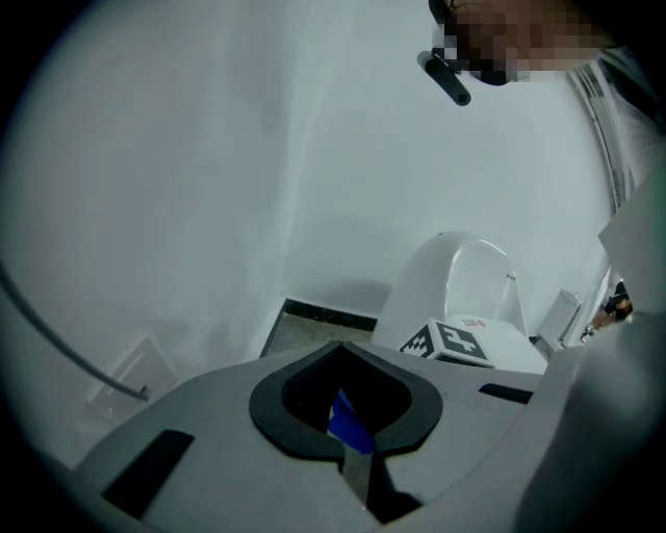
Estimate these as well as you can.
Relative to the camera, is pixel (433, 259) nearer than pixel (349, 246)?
Yes

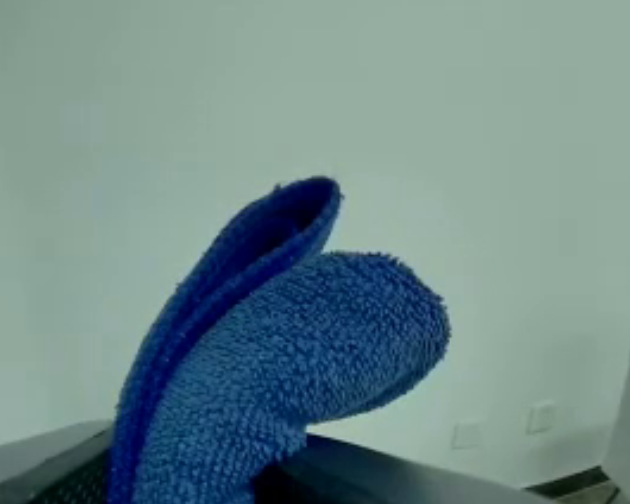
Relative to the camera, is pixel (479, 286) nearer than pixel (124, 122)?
No

